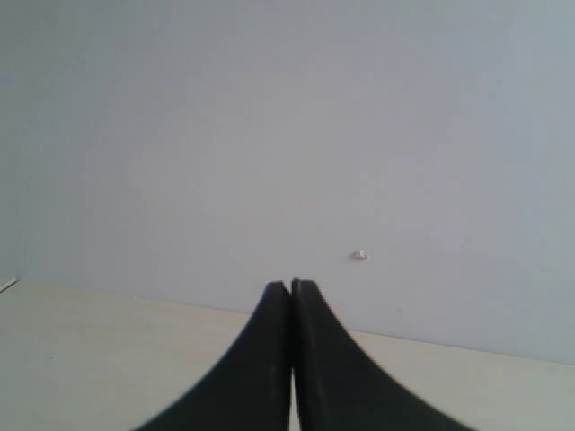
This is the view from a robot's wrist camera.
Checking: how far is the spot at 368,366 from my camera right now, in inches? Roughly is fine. It's 3 inches away.
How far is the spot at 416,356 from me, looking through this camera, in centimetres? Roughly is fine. Estimated at 66 centimetres.
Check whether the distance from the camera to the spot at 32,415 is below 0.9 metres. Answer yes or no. Yes.
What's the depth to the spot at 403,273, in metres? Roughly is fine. Roughly 0.66 metres from the viewpoint.
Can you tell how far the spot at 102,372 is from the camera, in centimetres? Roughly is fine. Roughly 53 centimetres from the viewpoint.
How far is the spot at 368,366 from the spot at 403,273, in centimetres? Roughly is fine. Somewhere around 61 centimetres.
